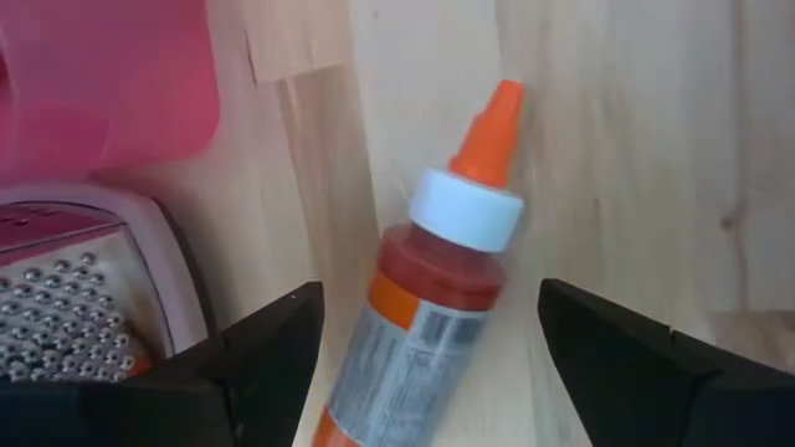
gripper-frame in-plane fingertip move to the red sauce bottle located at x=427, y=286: Left: 0.3cm, then up: 0.9cm
